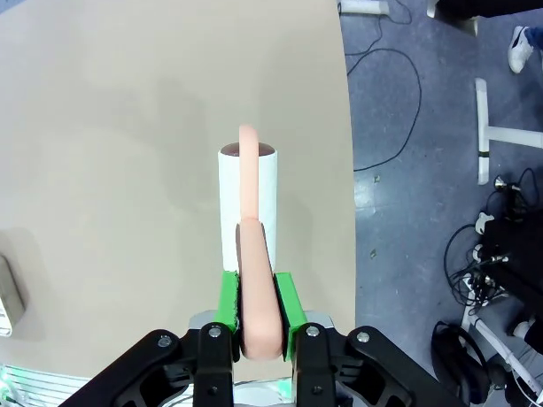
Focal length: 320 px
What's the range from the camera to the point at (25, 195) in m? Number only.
0.348

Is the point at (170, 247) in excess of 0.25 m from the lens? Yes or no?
Yes

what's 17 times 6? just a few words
102

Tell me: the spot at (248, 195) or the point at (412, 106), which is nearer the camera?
spot at (248, 195)

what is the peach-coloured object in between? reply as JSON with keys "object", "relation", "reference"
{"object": "peach-coloured object", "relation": "between", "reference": "green gripper pads"}

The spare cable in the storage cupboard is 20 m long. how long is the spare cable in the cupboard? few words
20 m

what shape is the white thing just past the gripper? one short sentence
It is a cylinder.

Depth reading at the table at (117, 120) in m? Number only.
0.336

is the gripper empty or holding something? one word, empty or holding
holding

